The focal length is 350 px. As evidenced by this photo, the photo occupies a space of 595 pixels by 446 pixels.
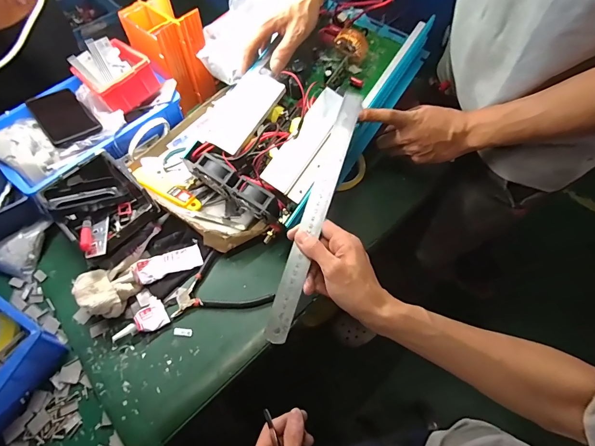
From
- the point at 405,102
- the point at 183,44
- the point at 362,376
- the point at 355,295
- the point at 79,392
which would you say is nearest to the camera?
the point at 355,295

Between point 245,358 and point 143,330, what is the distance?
0.466 feet

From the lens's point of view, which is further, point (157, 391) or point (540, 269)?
point (540, 269)

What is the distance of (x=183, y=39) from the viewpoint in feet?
1.907

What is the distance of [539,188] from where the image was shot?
53.9 cm

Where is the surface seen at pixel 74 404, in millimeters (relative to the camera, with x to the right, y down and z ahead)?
(-281, 228, 412)

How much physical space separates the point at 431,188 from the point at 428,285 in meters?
0.657

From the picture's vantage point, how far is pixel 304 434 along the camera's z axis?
399mm

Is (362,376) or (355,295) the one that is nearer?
(355,295)

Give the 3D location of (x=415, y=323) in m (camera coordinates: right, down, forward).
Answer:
(0.122, 0.105, 0.378)

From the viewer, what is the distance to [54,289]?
1.593 ft

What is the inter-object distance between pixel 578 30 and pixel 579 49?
2.2 centimetres

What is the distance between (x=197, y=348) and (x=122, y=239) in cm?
18.6

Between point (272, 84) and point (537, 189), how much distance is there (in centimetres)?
42.0

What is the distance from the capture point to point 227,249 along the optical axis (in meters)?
0.505

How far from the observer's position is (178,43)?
1.894 feet

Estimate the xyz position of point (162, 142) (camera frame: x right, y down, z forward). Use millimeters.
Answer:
(-239, -142, 591)

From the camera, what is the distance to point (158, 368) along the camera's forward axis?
1.413 ft

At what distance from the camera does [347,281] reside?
38.1cm

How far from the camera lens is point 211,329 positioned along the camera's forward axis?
461 millimetres

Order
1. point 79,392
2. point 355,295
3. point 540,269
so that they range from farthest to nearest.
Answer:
point 540,269 → point 79,392 → point 355,295

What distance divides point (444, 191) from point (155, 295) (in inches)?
19.12

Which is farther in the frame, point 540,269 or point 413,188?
point 540,269
